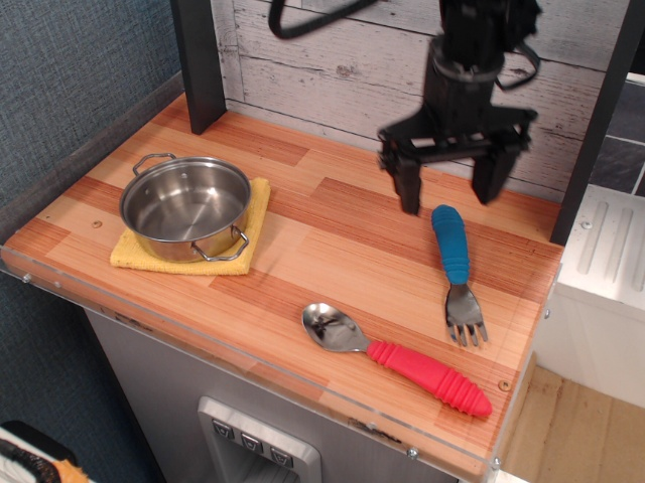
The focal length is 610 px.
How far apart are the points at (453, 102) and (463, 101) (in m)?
0.006
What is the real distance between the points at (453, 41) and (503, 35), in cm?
2.7
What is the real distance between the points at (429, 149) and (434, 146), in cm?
0.5
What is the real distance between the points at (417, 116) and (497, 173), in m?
0.067
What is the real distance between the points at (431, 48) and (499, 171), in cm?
9.3
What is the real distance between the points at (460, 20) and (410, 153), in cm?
8.8
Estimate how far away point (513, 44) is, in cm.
34.1
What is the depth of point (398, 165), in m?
0.398
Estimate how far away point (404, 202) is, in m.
0.415
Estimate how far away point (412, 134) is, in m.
0.382
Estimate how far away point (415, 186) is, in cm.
40.4
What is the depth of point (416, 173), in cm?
39.5
